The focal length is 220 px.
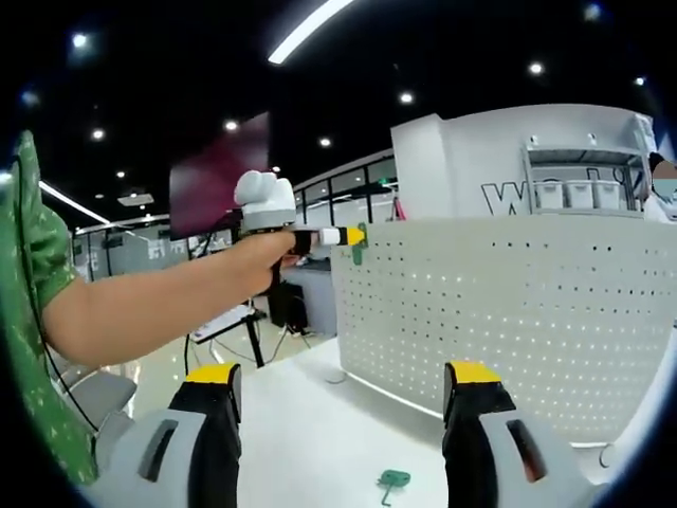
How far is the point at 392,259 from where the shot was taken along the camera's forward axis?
0.378 metres

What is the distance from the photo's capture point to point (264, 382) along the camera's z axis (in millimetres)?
499

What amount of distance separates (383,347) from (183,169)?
988 mm

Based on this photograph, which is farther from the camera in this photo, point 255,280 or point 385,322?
point 385,322

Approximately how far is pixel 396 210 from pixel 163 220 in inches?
215.64

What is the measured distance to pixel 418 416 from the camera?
34.5 centimetres

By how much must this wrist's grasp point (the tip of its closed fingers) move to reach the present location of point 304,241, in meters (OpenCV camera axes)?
(-0.058, -0.080, 0.142)

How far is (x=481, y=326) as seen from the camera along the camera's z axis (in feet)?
0.883

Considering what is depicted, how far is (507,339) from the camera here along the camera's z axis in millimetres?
238

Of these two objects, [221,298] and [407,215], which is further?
[407,215]

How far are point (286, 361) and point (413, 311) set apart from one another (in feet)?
1.432

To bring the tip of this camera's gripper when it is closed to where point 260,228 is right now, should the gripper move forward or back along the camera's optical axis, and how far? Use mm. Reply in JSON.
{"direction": "forward", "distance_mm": 119}

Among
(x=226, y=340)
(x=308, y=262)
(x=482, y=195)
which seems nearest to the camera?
(x=482, y=195)

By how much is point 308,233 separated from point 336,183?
4719mm

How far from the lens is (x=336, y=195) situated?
471.6 cm

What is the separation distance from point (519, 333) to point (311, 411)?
41.6cm

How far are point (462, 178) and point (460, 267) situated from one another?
263.4cm

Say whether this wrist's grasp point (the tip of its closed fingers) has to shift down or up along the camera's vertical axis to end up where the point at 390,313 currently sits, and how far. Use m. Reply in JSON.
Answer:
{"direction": "down", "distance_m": 0.041}

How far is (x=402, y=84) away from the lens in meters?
2.125

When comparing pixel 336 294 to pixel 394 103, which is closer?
pixel 336 294

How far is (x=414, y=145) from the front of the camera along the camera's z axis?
246.0cm

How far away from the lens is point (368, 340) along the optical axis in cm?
45.4

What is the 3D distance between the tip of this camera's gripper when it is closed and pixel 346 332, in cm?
39.4

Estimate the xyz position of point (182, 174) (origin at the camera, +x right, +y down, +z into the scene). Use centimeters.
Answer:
(-68.1, -37.4, 71.8)

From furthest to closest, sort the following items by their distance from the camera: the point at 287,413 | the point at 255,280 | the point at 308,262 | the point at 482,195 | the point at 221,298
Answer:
the point at 308,262
the point at 482,195
the point at 287,413
the point at 255,280
the point at 221,298

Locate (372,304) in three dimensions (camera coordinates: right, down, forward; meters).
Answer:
(0.060, 0.083, 0.430)

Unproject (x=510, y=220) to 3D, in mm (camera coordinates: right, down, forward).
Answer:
(214, -53, 222)
